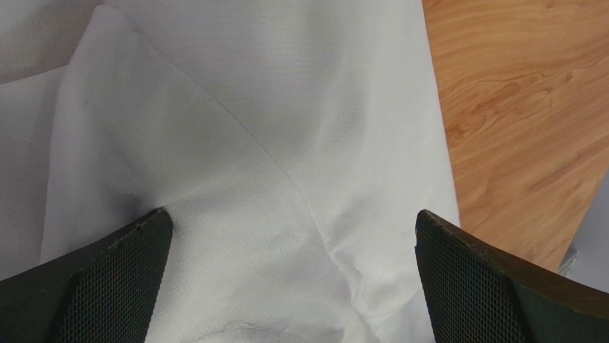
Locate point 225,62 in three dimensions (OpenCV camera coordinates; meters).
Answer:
(-0.025, -0.035, 0.135)

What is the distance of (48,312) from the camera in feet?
0.244

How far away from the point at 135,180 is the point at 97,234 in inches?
0.80

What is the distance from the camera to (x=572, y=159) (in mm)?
449

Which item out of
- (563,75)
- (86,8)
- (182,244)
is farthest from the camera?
(563,75)

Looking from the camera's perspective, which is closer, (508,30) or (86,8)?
(86,8)

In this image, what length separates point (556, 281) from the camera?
0.087 metres

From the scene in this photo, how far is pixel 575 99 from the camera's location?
1.212 feet

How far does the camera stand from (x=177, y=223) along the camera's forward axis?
0.488 ft

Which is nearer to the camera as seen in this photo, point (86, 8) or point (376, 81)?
point (86, 8)

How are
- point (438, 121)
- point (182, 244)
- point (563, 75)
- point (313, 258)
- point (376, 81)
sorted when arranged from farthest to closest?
point (563, 75), point (438, 121), point (313, 258), point (376, 81), point (182, 244)

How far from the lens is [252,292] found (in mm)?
187

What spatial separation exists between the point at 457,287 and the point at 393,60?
0.349 ft

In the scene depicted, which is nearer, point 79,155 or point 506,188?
point 79,155

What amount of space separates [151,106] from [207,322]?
0.098 m

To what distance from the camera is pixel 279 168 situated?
0.167m

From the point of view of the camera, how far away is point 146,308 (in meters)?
0.123

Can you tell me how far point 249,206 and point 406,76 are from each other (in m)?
0.093

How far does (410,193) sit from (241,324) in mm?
112

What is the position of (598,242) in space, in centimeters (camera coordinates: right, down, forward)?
(46.4, 11.2, 68.6)

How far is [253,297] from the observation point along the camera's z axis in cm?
18.9

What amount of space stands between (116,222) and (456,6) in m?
0.175

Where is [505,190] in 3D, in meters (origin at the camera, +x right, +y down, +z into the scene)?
(0.167, 0.016, 0.361)
